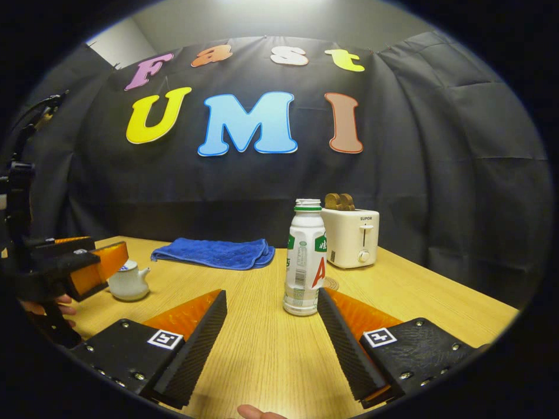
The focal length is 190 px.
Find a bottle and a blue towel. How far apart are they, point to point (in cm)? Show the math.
Bottle: pixel (305, 261), depth ≈ 24.2 cm
Blue towel: pixel (221, 254), depth ≈ 47.3 cm
Gap in the image plane ≈ 18.5 cm
Depth gap = 47.3 - 24.2 = 23.1 cm
Distance = √(gap in the image plane² + depth gap²) = √(18.5² + 23.1²) = 29.6 cm
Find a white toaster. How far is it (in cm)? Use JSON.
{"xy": [352, 226], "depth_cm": 41.4}
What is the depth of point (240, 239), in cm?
64.5
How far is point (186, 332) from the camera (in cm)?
7.8
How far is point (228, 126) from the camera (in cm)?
58.8
